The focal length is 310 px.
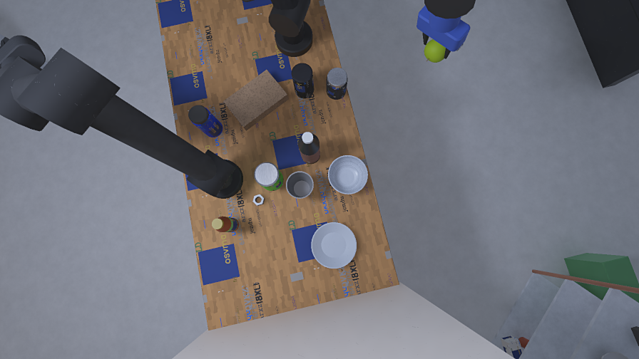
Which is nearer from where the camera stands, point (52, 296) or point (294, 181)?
point (294, 181)

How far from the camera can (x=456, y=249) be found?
1.844m

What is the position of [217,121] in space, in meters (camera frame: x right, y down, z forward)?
(-0.328, -0.186, 0.992)

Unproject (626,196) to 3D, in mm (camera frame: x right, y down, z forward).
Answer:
(1864, 106, 1878)

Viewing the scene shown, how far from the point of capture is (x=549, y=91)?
200.0 cm

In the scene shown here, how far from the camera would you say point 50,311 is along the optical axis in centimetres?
182.7

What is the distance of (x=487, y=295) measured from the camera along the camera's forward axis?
1798 millimetres

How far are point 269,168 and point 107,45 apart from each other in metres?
1.978

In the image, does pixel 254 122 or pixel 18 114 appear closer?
pixel 18 114

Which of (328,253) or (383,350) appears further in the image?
(328,253)

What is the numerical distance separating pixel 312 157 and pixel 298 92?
0.243 metres

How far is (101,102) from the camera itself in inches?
20.62

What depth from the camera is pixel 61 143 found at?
200.1cm

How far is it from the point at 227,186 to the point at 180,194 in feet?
3.681

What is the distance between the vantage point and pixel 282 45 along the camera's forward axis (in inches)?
41.79

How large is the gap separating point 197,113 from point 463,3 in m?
0.729

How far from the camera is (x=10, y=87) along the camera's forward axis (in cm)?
55.7

